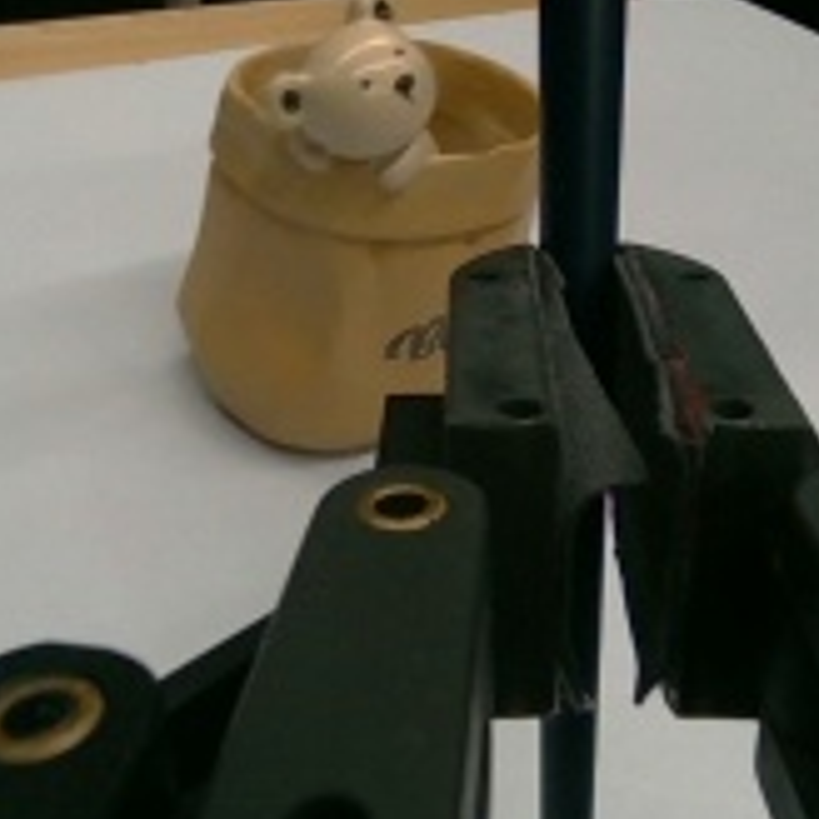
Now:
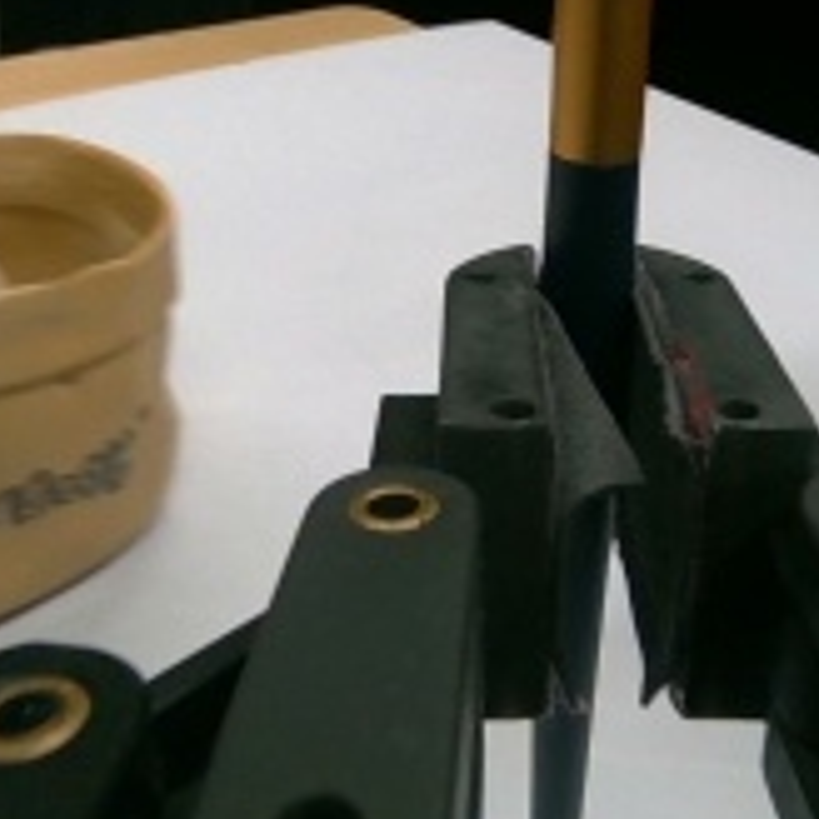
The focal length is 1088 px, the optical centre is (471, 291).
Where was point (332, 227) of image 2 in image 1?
hidden
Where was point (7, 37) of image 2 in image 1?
out of view
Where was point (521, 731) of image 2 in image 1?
out of view
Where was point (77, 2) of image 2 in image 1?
out of view
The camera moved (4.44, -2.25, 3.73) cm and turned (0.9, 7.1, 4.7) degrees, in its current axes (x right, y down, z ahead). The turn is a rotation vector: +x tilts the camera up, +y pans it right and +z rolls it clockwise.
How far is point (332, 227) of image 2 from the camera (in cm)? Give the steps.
In image 1: hidden, so can't triangulate
Depth ≈ 39.3 cm
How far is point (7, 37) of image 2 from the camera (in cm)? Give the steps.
In image 1: out of view, so can't triangulate
Depth ≈ 209.1 cm
